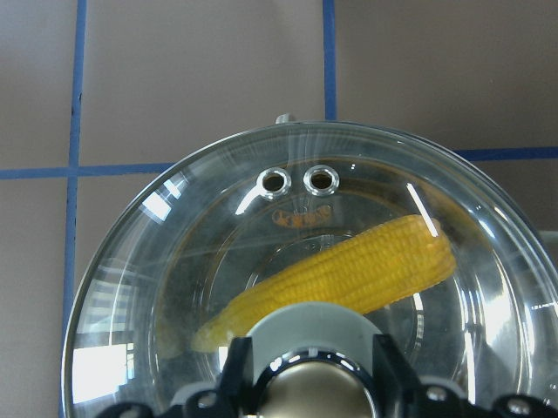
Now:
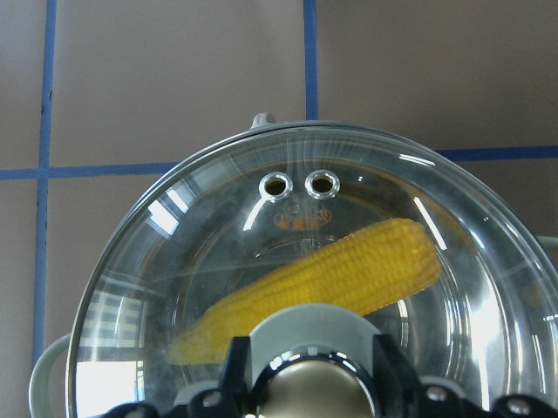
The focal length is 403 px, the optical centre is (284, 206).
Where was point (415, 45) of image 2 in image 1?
[431, 48]
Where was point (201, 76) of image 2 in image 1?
[224, 78]
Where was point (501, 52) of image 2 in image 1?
[516, 55]
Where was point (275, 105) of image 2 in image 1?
[296, 107]
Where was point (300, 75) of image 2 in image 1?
[319, 77]
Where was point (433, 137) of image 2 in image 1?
[449, 137]
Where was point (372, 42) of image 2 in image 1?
[390, 45]
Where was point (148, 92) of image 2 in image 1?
[173, 94]
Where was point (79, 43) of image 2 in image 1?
[108, 48]
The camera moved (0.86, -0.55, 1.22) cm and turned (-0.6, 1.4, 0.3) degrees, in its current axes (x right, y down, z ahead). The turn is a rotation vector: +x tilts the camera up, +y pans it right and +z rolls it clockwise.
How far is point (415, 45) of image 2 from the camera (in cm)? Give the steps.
Same point in image 1: (431, 48)
Lens distortion: small
With the camera's turn undone = (431, 48) rotated by (0.6, -1.4, -0.3) degrees = (420, 44)
Parallax in x = 420 - 415 = 5 px, too small to triangulate
Depth by eye ≈ 34.4 cm
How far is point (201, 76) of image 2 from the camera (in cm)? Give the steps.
Same point in image 1: (224, 78)
Lens distortion: small
With the camera's turn undone = (224, 78) rotated by (0.6, -1.4, -0.3) degrees = (213, 73)
Parallax in x = 213 - 201 = 12 px
Pixels from centre = 213 - 284 = -71 px
Depth = (focal length · move right - pixels from centre · move ahead) / parallax = (403 · 0.86 - (-71) · 1.22) / 12 = (346.58 - (-86.62)) / 12 = 433.2 / 12 = 36.1 cm
